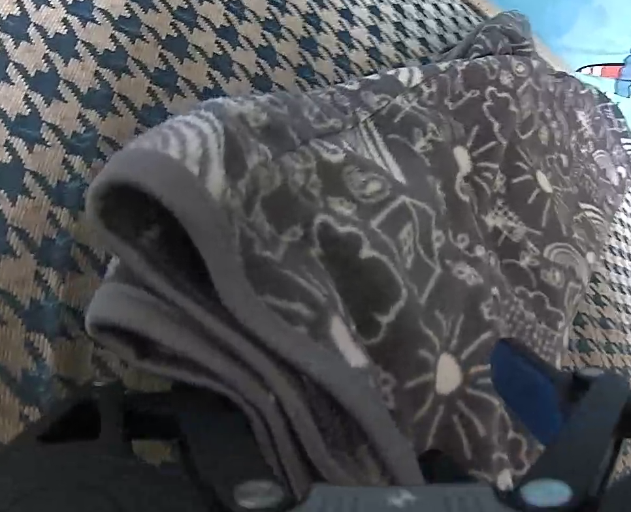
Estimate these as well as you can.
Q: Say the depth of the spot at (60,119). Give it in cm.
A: 15.5 cm.
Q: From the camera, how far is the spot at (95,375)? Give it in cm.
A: 13.7 cm.
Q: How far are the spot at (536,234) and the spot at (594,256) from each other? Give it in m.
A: 0.063 m.
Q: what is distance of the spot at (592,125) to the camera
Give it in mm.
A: 350 mm.
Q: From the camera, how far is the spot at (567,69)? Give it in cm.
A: 53.5 cm.
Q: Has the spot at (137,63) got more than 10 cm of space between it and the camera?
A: Yes.
